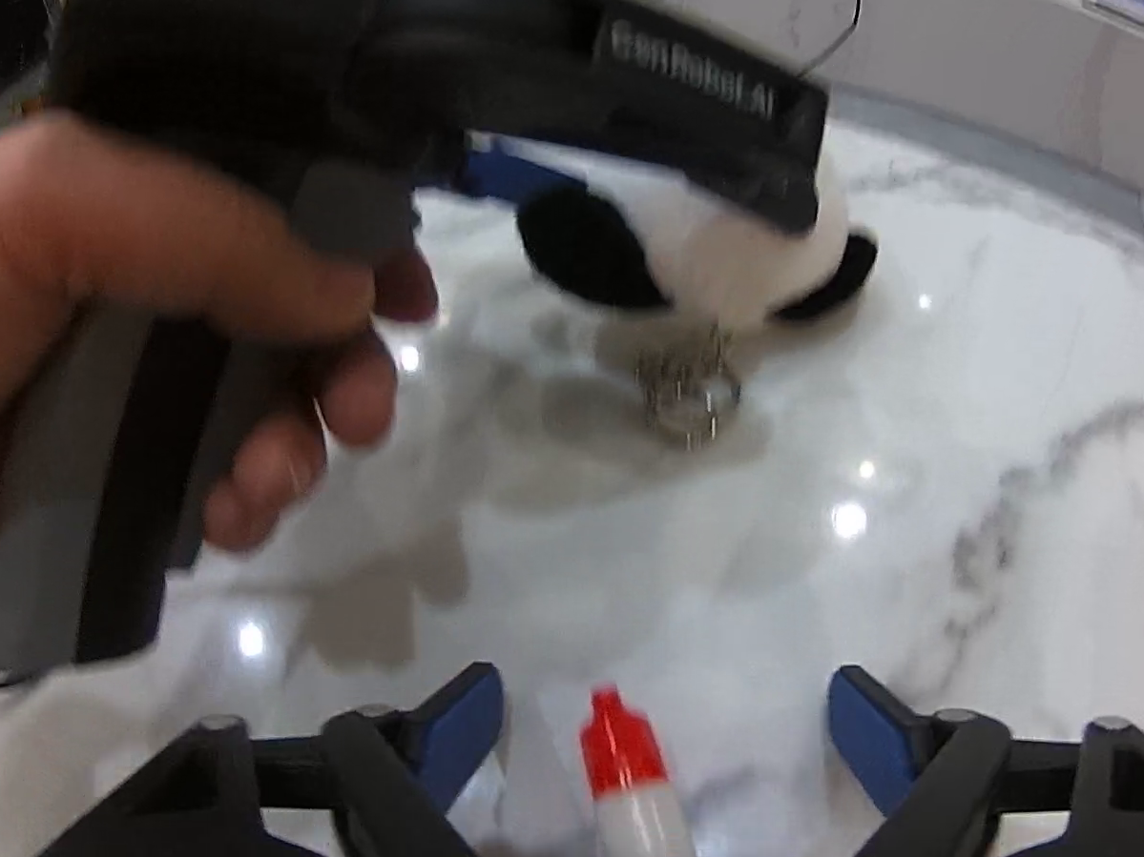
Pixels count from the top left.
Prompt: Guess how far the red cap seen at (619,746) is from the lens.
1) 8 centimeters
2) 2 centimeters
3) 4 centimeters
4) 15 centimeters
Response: 4)

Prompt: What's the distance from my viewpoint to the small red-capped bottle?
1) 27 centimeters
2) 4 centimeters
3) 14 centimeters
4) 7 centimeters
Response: 3)

